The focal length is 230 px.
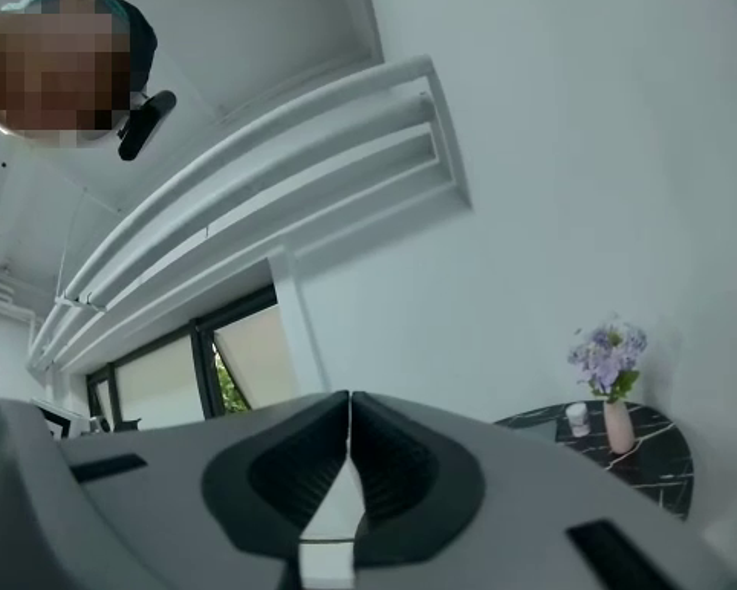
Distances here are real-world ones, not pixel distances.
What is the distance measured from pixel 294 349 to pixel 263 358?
667 millimetres

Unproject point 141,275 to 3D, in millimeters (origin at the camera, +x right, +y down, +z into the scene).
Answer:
(-1554, -102, 1163)

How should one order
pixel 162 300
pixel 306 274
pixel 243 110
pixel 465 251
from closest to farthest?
1. pixel 465 251
2. pixel 306 274
3. pixel 162 300
4. pixel 243 110

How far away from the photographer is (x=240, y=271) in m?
1.169

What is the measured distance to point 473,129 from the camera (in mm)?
697

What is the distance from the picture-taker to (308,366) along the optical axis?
38.38 inches

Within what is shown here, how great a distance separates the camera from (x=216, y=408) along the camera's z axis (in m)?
1.325

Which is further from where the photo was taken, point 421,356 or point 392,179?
point 392,179

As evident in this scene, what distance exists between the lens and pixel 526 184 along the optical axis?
59.2 centimetres

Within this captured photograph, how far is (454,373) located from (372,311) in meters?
0.439

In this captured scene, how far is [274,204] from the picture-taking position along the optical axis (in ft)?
3.646

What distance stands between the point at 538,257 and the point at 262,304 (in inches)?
58.77

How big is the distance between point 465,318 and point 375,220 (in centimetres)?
63.5

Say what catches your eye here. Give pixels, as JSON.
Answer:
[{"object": "vase", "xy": [618, 424]}]

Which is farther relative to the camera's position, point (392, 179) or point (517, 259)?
point (392, 179)

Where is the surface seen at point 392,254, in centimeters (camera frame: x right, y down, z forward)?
(11.3, -19.0, 107.0)

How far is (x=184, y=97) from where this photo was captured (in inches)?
44.59

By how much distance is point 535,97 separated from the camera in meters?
0.369
